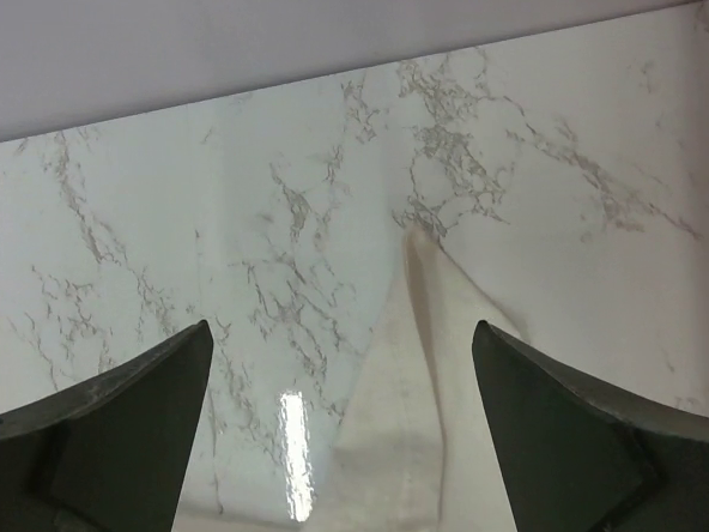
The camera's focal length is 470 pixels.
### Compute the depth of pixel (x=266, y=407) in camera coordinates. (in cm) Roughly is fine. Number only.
29

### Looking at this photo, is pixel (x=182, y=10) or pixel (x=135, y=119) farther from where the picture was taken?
pixel (x=135, y=119)

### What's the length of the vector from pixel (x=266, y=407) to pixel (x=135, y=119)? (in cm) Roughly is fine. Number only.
22

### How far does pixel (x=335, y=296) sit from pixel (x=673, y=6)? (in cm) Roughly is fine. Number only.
26

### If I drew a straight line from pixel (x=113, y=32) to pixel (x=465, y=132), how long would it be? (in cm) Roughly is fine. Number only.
20

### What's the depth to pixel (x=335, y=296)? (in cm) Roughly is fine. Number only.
29

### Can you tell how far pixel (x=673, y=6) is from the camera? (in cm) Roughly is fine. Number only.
27

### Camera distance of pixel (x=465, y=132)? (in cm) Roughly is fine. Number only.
28

